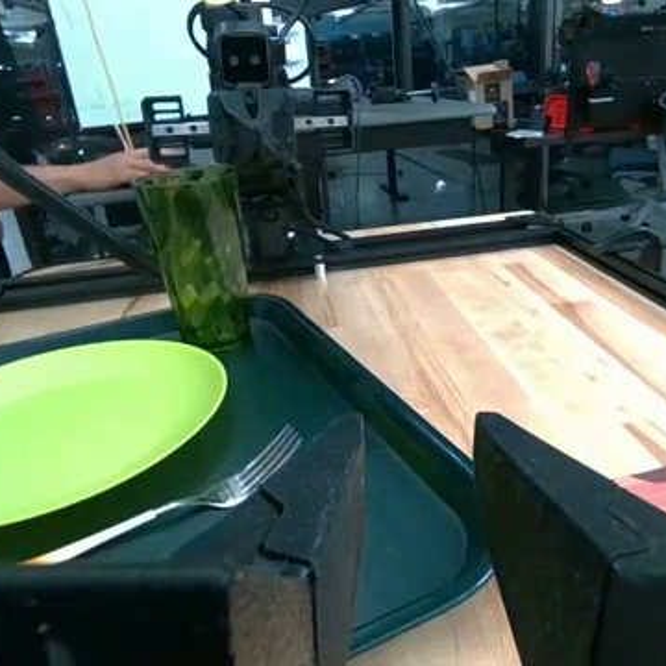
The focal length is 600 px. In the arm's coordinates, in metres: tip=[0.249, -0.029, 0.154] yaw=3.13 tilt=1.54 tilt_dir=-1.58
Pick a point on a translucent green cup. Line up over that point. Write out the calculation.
Translucent green cup: pixel (185, 197)
Where the gripper would land: below the picture
Gap right in the picture ≈ -0.161 m
Gap up in the picture ≈ 0.395 m
Picture right, in the arm's axes = (cos(yaw), sin(yaw)) = (cos(3.13), sin(3.13)) = (-1.000, 0.012)
Picture up, in the arm's axes = (-sin(yaw), cos(yaw)) = (-0.012, -1.000)
Move = gap right × picture right + gap up × picture up = -0.161 × (-1.000, 0.012) + 0.395 × (-0.012, -1.000) = (0.156, -0.397) m
Target = tip + move = (0.249, -0.029) + (0.156, -0.397) = (0.405, -0.426) m
Length of the move = √(0.156² + (-0.397)²) = 0.427 m
Lined up before moving (within 0.02 m)? 0.427 ≥ 0.02, so no
